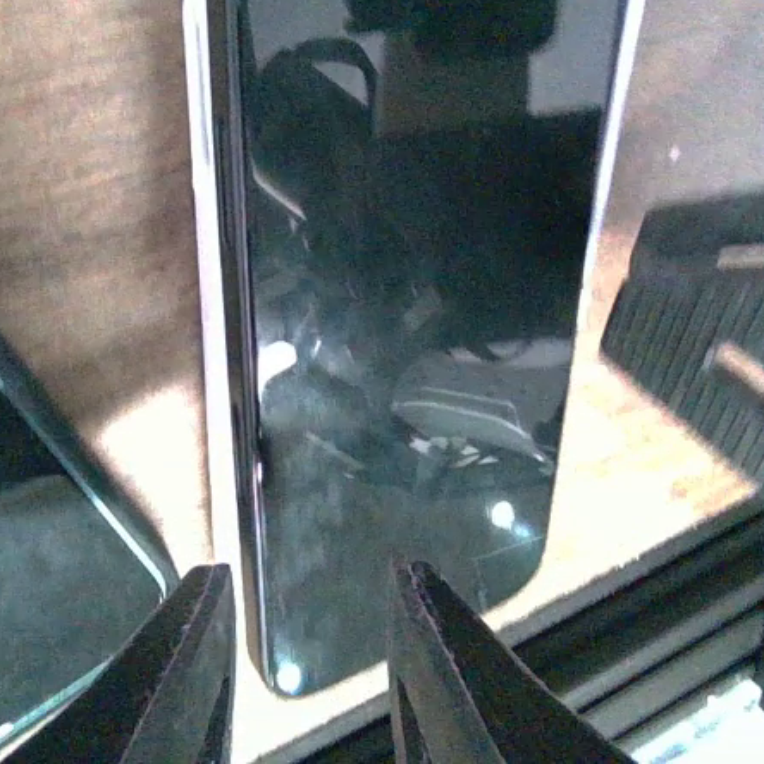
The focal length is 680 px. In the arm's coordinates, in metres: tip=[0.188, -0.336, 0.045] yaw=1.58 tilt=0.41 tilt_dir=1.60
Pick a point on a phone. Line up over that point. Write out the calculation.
Phone: pixel (394, 136)
Spot straight below the gripper: (259, 513)
Offset right in the image ≈ 0.026 m
Offset up in the image ≈ 0.060 m
Image right, in the arm's axes = (cos(yaw), sin(yaw)) = (cos(1.58), sin(1.58)) = (-0.009, 1.000)
Image up, in the arm's axes = (-sin(yaw), cos(yaw)) = (-1.000, -0.009)
Move = offset right × image right + offset up × image up = 0.026 × (-0.009, 1.000) + 0.060 × (-1.000, -0.009) = (-0.060, 0.025) m
New position = tip + move = (0.188, -0.336) + (-0.060, 0.025) = (0.128, -0.311) m
Distance to move = √((-0.060)² + 0.025²) = 0.065 m
Lined up already (within 0.02 m)? 0.065 ≥ 0.02, so no
